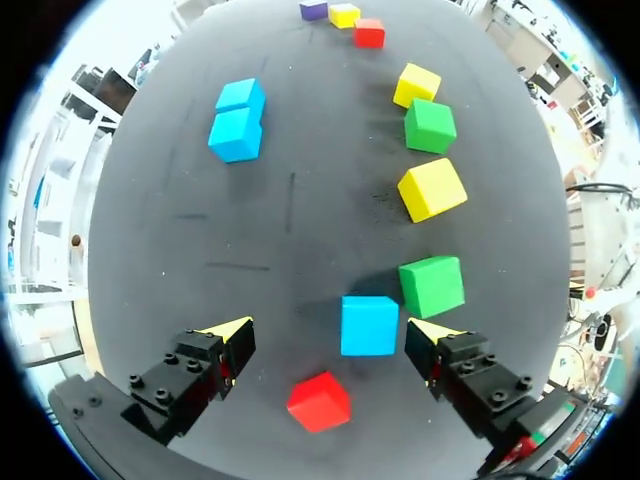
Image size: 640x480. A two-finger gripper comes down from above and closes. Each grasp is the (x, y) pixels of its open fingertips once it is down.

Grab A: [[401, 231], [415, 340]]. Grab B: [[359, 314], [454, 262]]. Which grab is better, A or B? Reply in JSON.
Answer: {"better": "A", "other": "blocked"}

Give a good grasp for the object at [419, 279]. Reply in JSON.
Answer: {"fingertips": [[407, 241], [439, 323]]}

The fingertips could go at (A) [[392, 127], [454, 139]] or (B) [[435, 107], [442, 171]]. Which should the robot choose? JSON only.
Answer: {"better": "A", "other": "blocked"}

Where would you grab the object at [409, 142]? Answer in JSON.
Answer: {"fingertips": [[378, 118], [466, 147]]}

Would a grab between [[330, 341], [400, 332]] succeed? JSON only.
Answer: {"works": true}

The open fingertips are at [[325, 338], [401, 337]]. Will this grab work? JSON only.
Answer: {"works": true}

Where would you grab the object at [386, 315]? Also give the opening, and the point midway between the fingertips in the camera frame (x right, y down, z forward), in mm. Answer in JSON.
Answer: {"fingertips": [[355, 364], [364, 269]], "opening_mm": 65, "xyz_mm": [19, 48, 125]}

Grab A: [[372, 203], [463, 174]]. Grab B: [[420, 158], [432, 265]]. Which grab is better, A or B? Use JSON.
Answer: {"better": "A", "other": "blocked"}

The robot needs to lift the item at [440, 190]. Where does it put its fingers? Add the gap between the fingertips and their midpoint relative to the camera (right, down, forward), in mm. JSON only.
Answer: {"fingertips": [[422, 158], [429, 238]], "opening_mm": 58, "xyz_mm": [67, -33, 130]}

